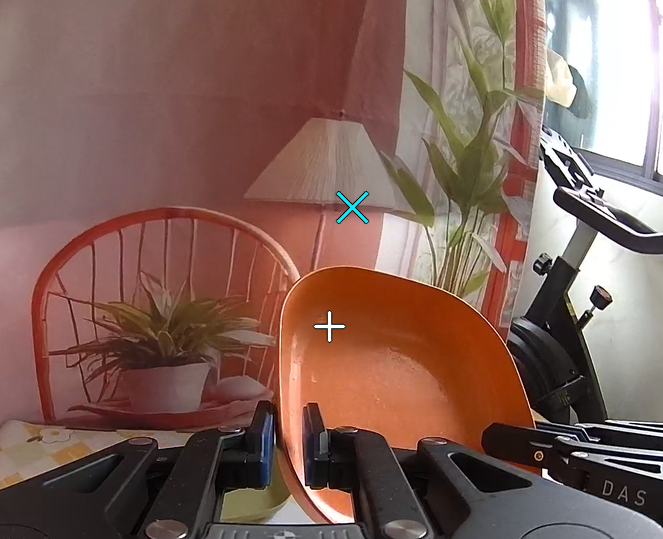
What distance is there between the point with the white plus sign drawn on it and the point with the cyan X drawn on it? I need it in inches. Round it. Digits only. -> 17
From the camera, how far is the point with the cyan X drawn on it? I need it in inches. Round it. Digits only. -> 24
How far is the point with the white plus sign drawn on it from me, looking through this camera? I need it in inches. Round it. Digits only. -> 8
